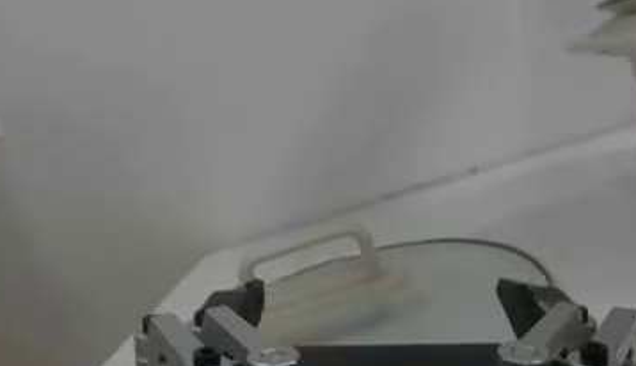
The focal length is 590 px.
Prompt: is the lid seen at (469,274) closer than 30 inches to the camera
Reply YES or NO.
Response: YES.

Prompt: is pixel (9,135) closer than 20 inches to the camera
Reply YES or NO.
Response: NO.

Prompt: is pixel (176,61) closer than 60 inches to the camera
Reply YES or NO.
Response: YES.

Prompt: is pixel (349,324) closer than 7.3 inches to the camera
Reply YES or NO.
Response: NO.

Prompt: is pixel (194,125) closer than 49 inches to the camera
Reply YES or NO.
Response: YES.

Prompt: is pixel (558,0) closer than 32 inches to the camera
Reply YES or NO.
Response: YES.

